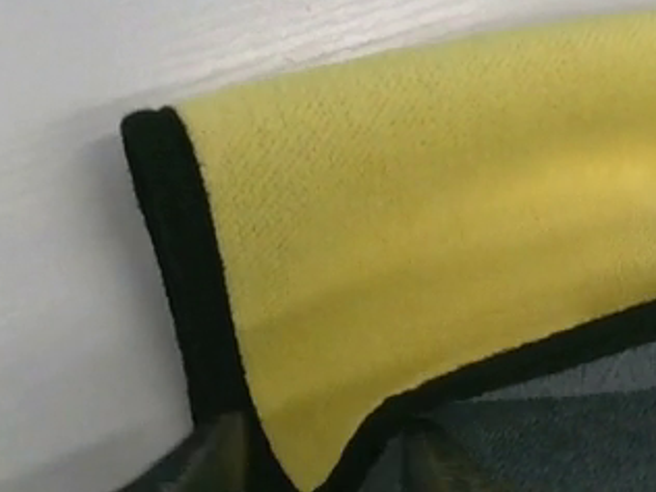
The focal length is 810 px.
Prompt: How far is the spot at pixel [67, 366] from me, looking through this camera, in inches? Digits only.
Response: 6.7

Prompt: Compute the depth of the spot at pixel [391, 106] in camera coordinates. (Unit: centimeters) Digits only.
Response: 17.3

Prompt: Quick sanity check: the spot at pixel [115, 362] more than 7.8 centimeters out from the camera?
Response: Yes

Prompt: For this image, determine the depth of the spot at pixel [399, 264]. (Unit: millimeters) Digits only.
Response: 185

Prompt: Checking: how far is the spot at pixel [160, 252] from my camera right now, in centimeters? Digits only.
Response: 16.9

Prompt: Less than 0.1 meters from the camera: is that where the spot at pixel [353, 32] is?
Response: No

